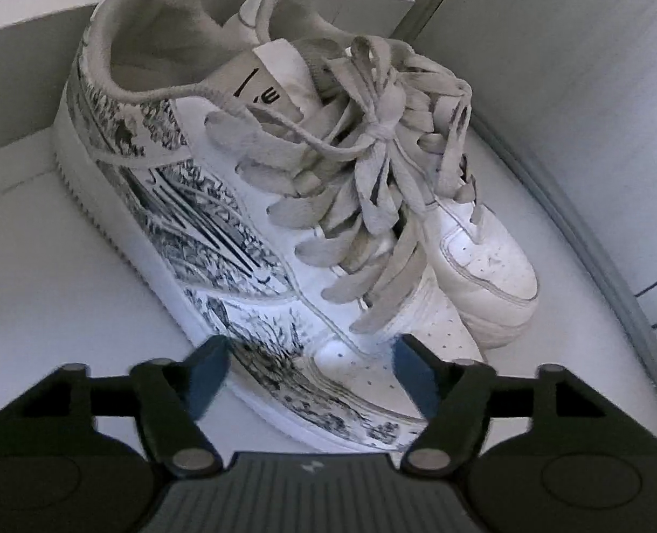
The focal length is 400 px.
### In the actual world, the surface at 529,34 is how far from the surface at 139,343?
~495mm

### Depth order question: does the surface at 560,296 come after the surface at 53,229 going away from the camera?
yes

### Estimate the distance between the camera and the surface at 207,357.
~110mm

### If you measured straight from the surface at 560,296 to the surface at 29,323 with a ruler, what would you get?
~478mm

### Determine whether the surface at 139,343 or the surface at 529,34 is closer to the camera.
the surface at 139,343

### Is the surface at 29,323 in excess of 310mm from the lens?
no

